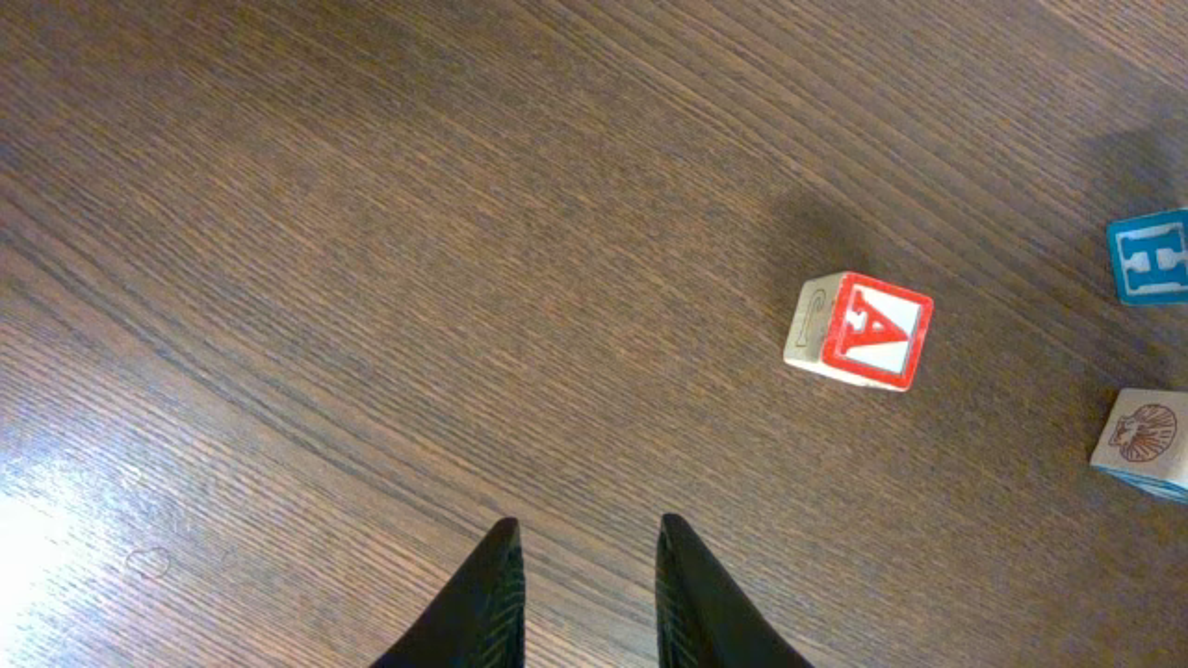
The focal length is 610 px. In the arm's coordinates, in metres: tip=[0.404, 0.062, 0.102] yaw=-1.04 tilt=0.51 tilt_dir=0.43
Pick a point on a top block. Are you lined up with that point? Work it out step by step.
Top block: at (1148, 240)
Going straight down, the gripper lands at: (574, 450)
Gap right in the image ≈ 0.194 m
Gap up in the image ≈ 0.073 m
Image right, in the arm's axes = (cos(yaw), sin(yaw)) = (cos(-1.04), sin(-1.04)) = (0.506, -0.862)
Image up, in the arm's axes = (-sin(yaw), cos(yaw)) = (0.862, 0.506)
Move = gap right × image right + gap up × image up = 0.194 × (0.506, -0.862) + 0.073 × (0.862, 0.506) = (0.161, -0.130) m
New position = tip + move = (0.404, 0.062) + (0.161, -0.130) = (0.565, -0.068) m
Length of the move = √(0.161² + (-0.130)²) = 0.207 m
Lined up (within 0.02 m)? 0.207 ≥ 0.02, so no
